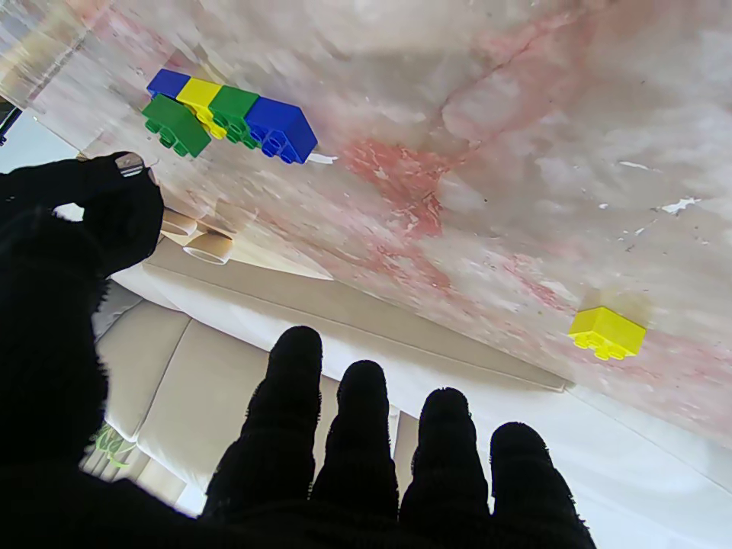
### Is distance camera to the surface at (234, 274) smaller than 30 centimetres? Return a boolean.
False

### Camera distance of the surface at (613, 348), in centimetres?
~28.4 centimetres.

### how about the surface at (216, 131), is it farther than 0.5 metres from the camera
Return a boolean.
False

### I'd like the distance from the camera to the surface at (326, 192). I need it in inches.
~12.9 inches.

